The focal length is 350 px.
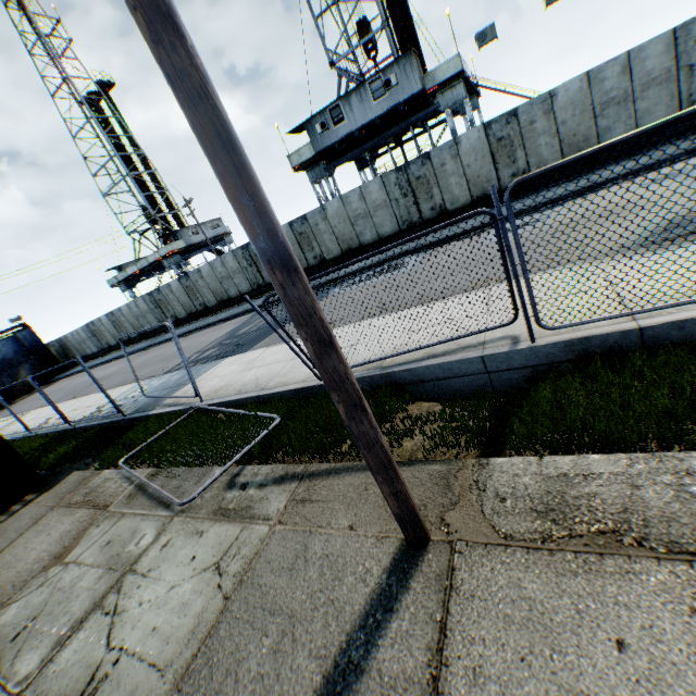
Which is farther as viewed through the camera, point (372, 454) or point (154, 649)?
point (154, 649)

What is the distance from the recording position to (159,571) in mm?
4031

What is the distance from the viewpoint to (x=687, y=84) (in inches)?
476

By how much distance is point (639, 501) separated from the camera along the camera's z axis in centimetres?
255

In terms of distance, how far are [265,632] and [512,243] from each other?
1098 centimetres

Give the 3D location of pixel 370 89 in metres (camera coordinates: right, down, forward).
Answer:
(1.20, -13.88, 18.70)

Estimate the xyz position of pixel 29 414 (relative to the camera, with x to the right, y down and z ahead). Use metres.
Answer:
(-18.22, 3.83, 19.94)

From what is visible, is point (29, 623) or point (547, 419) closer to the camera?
point (547, 419)

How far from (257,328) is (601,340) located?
514 inches

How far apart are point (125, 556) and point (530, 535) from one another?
487cm

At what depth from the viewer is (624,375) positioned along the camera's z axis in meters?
3.77

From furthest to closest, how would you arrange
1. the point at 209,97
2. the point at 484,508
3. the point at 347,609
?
the point at 484,508, the point at 347,609, the point at 209,97

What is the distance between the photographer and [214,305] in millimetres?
25844

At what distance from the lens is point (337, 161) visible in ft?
73.3

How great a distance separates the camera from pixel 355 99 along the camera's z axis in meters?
19.1

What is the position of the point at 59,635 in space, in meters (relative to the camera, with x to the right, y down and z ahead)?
(-3.15, 3.14, 3.80)

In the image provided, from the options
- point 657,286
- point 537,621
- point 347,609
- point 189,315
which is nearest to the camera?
point 537,621

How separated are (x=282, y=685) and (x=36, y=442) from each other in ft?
50.1

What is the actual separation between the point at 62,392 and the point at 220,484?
1058 inches

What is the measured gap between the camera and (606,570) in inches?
89.6

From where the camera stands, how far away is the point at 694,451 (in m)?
2.70

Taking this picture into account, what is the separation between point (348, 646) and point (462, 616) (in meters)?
0.86
